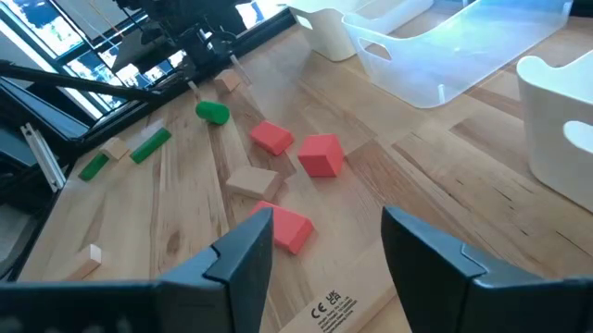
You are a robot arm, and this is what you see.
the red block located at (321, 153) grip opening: 4.4 cm
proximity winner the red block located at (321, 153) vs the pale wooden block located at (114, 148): the red block
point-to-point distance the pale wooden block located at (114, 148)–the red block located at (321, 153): 45.4 cm
